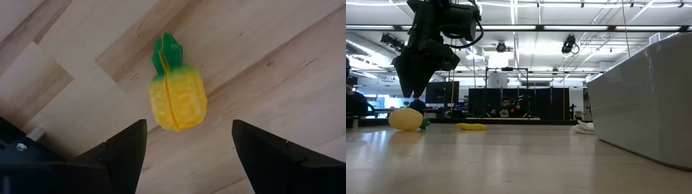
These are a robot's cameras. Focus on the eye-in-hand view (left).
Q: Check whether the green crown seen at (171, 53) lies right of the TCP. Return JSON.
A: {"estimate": false}
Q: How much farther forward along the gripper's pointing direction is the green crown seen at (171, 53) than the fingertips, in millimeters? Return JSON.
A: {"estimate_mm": 41}
